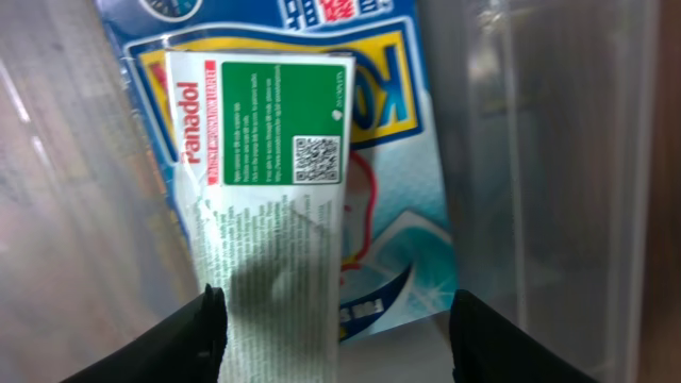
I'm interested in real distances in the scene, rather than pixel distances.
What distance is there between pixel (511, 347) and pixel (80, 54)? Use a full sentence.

From pixel (511, 347) to pixel (80, 54) it is 172 mm.

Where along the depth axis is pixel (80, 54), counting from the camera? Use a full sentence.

Pixel (80, 54) appears at a camera distance of 134 mm.

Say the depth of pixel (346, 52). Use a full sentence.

The camera sees pixel (346, 52) at a depth of 117 mm.

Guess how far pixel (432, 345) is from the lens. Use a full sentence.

Pixel (432, 345) appears at a camera distance of 188 mm.

